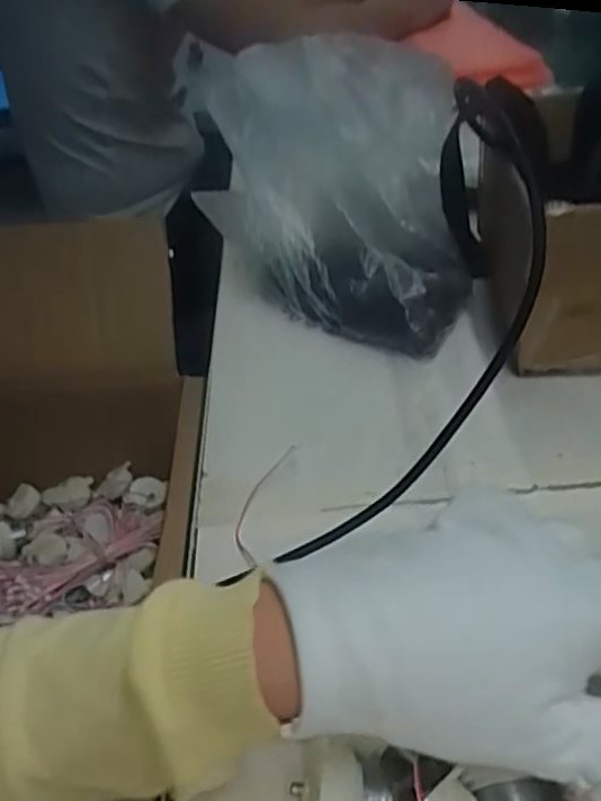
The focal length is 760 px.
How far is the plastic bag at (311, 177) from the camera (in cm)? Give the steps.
Opposite edges: (352, 34), (352, 341)
Real span ≈ 22.7 cm
Apparent span = 341 − 34 = 307 px
Depth = focal length × real span ÷ apparent span = 760 × 22.7 ÷ 307 = 56.2 cm
